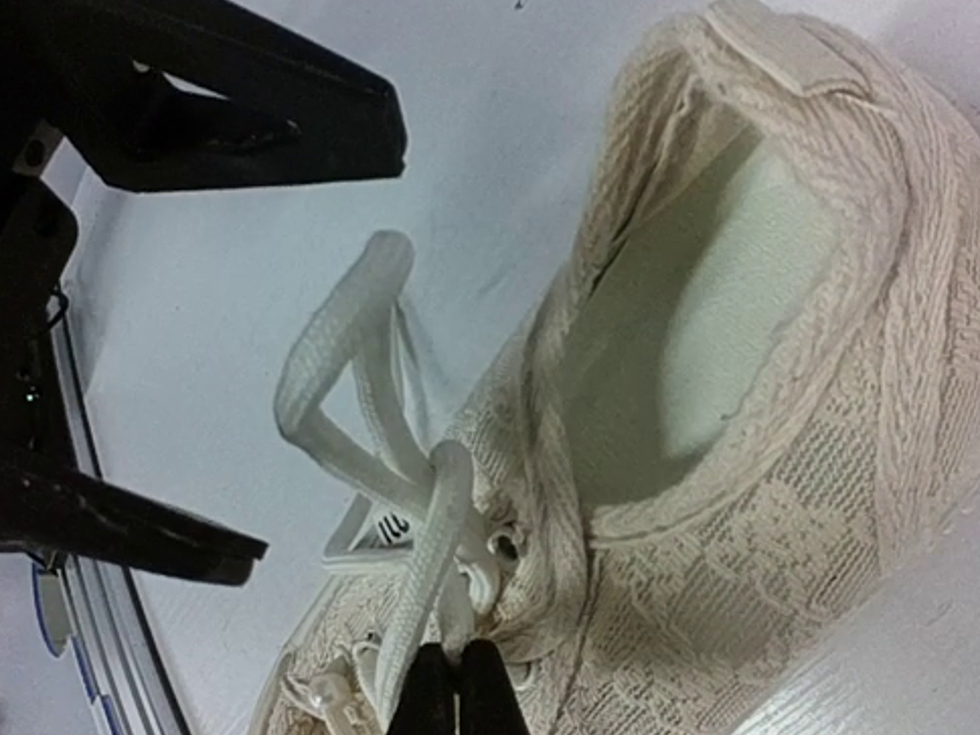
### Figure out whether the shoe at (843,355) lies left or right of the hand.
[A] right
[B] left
[A] right

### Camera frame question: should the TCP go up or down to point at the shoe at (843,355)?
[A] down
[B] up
[B] up

